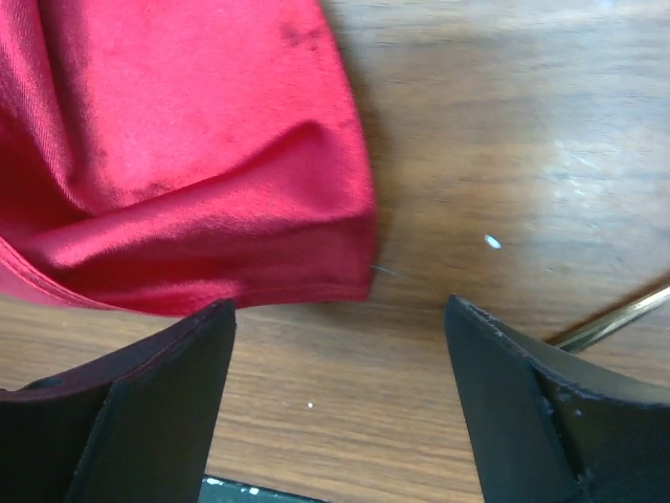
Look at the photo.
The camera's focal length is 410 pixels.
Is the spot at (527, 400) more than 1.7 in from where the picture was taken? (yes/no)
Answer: Yes.
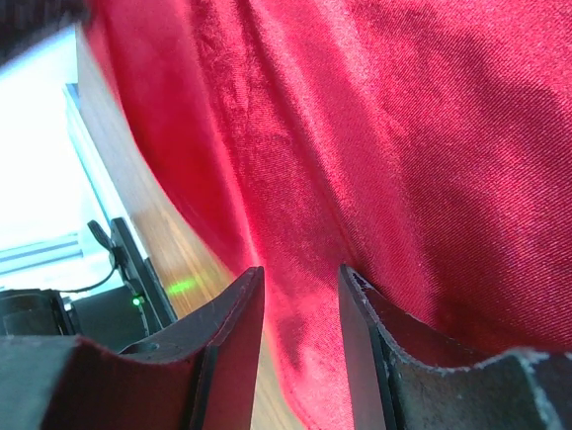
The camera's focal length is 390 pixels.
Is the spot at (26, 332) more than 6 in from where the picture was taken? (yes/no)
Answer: Yes.
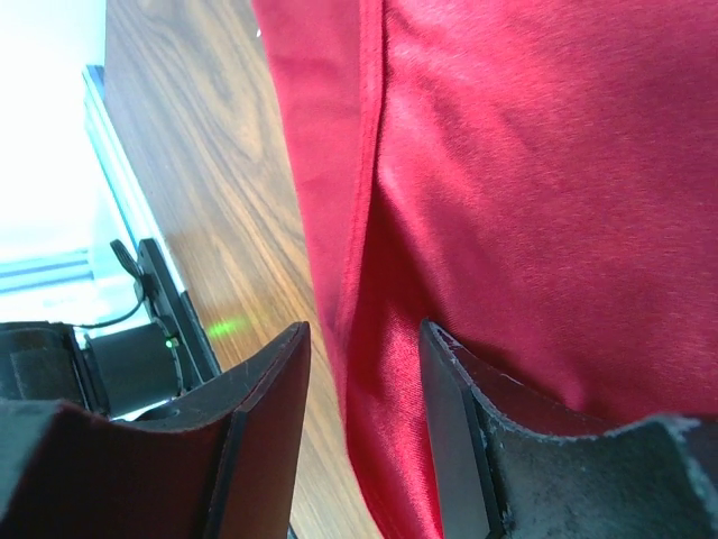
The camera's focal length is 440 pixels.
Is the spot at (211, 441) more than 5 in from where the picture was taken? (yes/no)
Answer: No.
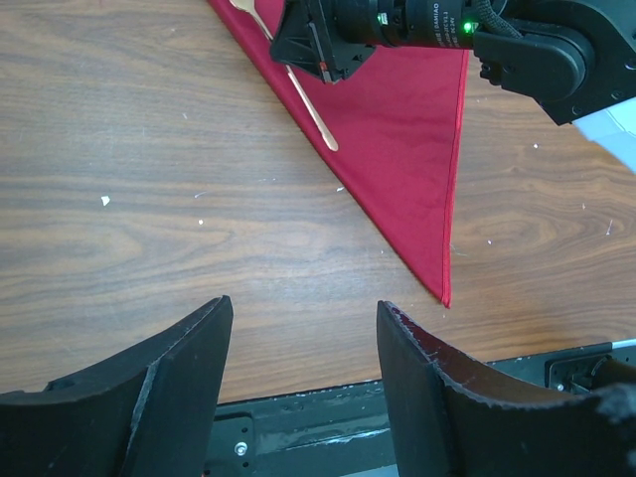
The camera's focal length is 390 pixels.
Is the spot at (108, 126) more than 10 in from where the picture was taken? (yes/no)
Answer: Yes.
